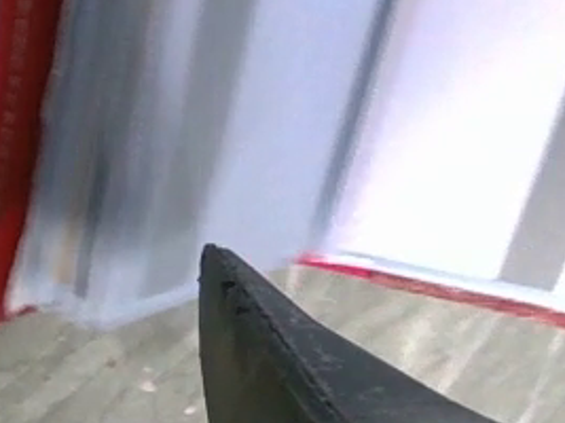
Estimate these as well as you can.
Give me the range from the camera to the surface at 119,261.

The surface at 119,261 sits about 15.7 cm away.

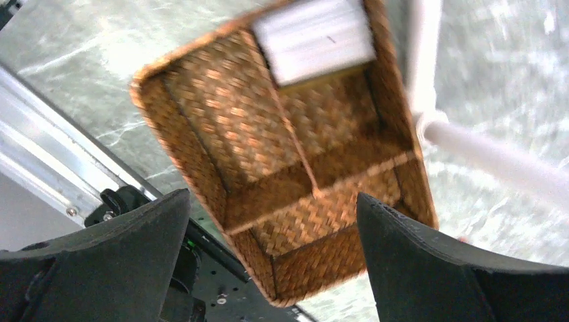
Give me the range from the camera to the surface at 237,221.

The surface at 237,221 sits about 27.0 cm away.

